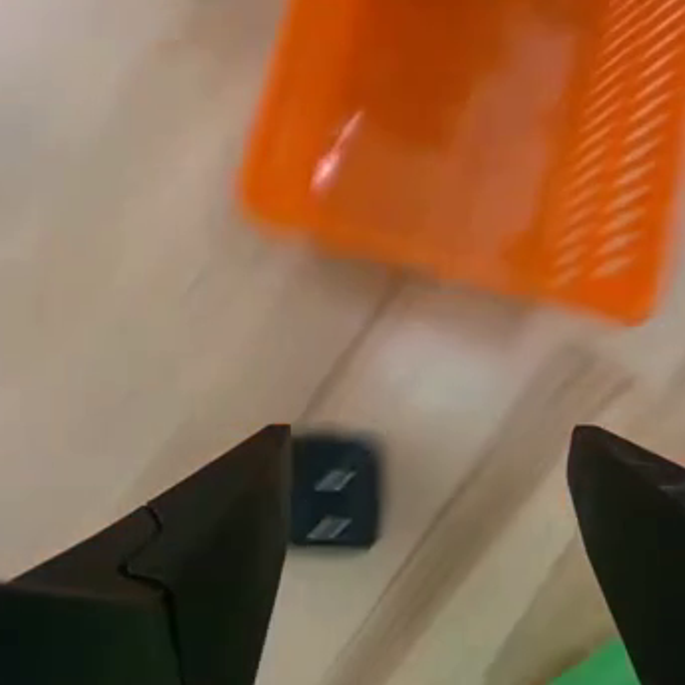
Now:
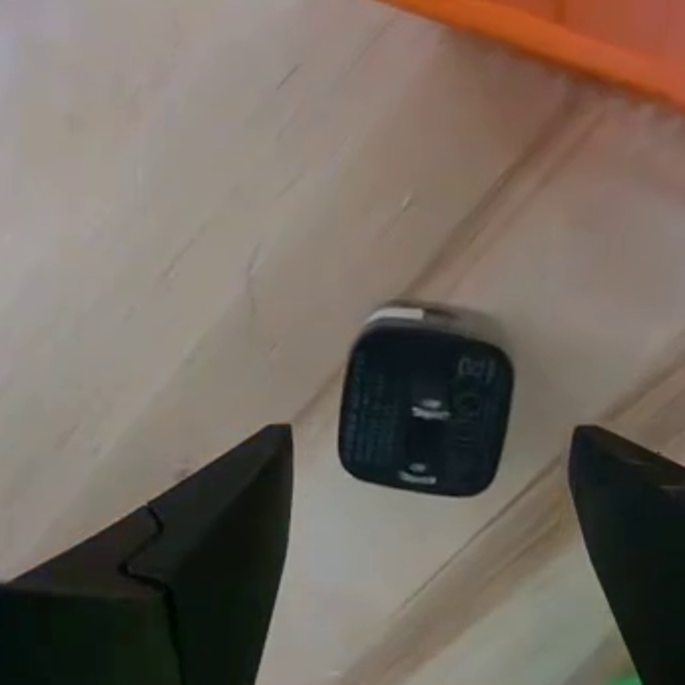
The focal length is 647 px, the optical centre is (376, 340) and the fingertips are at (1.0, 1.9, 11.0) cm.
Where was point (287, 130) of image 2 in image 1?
[201, 315]
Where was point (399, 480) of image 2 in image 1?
[315, 540]
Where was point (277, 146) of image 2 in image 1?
[195, 326]
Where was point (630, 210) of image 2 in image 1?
[439, 357]
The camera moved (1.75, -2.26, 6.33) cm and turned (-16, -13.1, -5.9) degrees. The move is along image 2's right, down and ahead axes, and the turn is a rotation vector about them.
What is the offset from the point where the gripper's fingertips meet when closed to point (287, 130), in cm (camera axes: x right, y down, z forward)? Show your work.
In image 1: (201, 315)
Lens distortion: small
With the camera's turn undone = (201, 315) rotated by (16, 13.1, 5.9) degrees = (362, 120)
Shift in x = 362 - 287 = 75 px
Pixels from centre = 362 - 376 = -14 px
Depth = (focal length * move right - pixels from centre * move ahead) / shift = (647 * 1.75 - (-14) * 6.33) / 75 = (1132.25 - (-88.62)) / 75 = 1220.87 / 75 = 16.3 cm
Right of the camera = (x - centre x) * depth / focal length = (287 - 376) * 16.3 / 647 = -2.2 cm
Down from the camera = (y - centre y) * depth / focal length = (130 - 340) * 16.3 / 647 = -5.3 cm
Offset = (right, down, depth) - fingertips = (-2.2, -5.3, 16.3) - (1.0, 1.9, 11.0) = (-3.2, -7.2, 5.3) cm
Would the fingertips close on that exact spot? no
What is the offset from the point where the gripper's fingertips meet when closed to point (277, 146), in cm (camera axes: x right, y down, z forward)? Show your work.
In image 1: (195, 326)
Lens distortion: small
With the camera's turn undone = (195, 326) rotated by (16, 13.1, 5.9) degrees = (355, 131)
Shift in x = 355 - 277 = 78 px
Pixels from centre = 355 - 376 = -21 px
Depth = (focal length * move right - pixels from centre * move ahead) / shift = (647 * 1.75 - (-21) * 6.33) / 78 = (1132.25 - (-132.93)) / 78 = 1265.18 / 78 = 16.2 cm
Right of the camera = (x - centre x) * depth / focal length = (277 - 376) * 16.2 / 647 = -2.5 cm
Down from the camera = (y - centre y) * depth / focal length = (146 - 340) * 16.2 / 647 = -4.9 cm
Offset = (right, down, depth) - fingertips = (-2.5, -4.9, 16.2) - (1.0, 1.9, 11.0) = (-3.5, -6.8, 5.2) cm
Would the fingertips close on that exact spot? no
